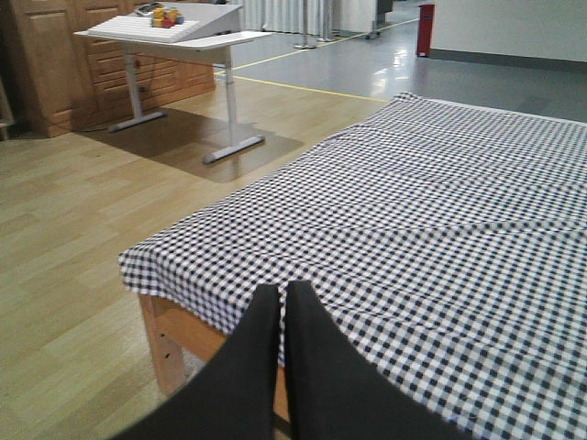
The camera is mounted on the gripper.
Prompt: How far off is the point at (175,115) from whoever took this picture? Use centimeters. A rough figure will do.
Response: About 355 cm.

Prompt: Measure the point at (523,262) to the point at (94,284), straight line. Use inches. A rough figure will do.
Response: Around 56 in.

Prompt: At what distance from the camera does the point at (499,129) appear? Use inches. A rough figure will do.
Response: I'd say 61 in.

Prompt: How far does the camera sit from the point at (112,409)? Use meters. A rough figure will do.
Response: It's about 1.20 m away.

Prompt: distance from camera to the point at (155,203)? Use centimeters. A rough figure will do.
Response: The point at (155,203) sits about 224 cm away.

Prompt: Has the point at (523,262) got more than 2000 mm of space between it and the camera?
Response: No

